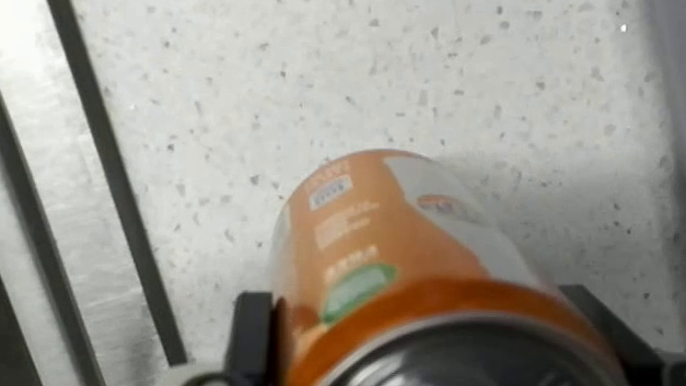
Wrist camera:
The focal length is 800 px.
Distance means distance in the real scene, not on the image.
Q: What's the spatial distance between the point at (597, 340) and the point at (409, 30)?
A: Approx. 13.2 cm
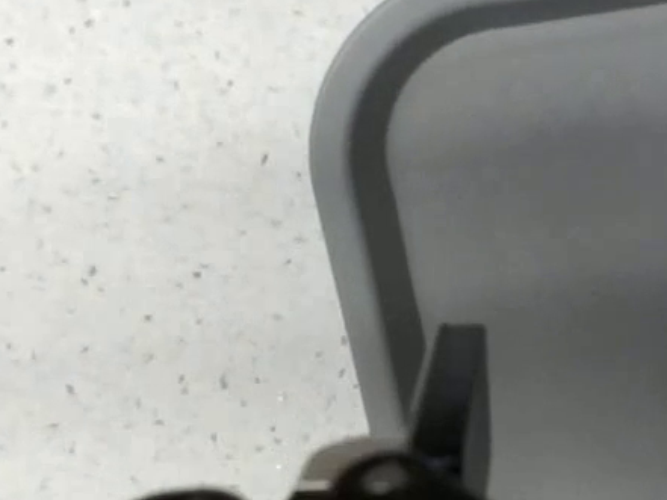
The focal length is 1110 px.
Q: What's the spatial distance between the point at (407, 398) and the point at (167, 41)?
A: Approx. 12.9 cm
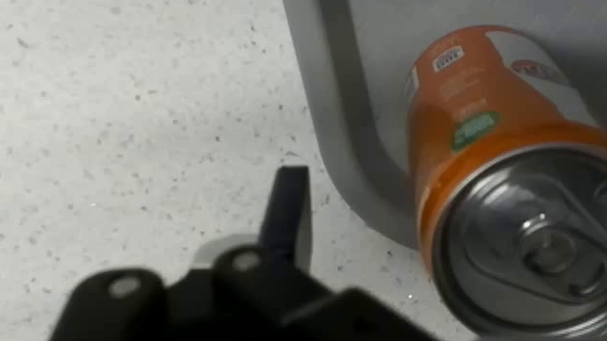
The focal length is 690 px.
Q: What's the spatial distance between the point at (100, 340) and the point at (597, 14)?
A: Approx. 20.1 cm
